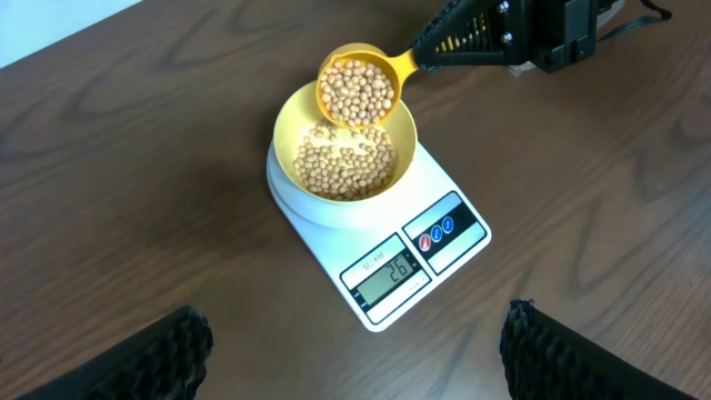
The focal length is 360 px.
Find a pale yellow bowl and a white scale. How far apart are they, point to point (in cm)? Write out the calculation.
Pale yellow bowl: pixel (300, 115), depth ≈ 32.5 cm
White scale: pixel (391, 245), depth ≈ 33.6 cm
Offset in the image plane ≈ 14.4 cm
Depth offset = 33.6 - 32.5 = 1.1 cm
Total distance = sqrt(offset in the image plane^2 + depth offset^2) = sqrt(14.4^2 + 1.1^2) = 14.4 cm
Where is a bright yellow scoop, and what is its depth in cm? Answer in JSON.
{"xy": [398, 67], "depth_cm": 26.9}
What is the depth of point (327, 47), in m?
0.435
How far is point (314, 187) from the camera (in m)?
0.320
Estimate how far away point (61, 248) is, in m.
0.338
